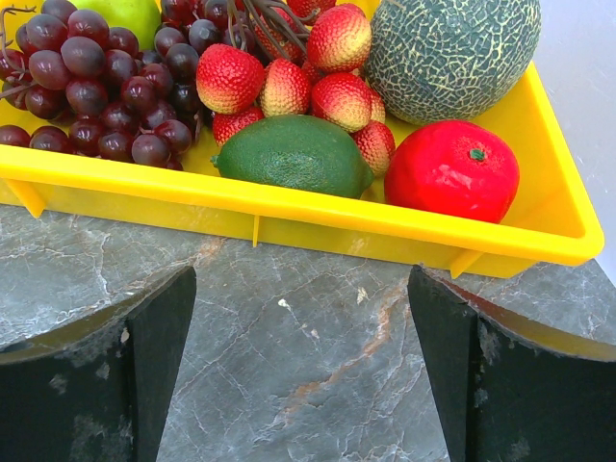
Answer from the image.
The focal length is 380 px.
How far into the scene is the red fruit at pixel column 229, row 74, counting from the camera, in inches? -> approx. 8.3 inches
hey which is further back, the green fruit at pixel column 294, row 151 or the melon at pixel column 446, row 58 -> the melon
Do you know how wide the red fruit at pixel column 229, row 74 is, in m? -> approx. 0.036 meters
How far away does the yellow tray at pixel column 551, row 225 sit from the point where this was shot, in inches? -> approx. 8.7 inches
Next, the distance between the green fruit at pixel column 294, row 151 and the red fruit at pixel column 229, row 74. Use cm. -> approx. 6.0 centimeters
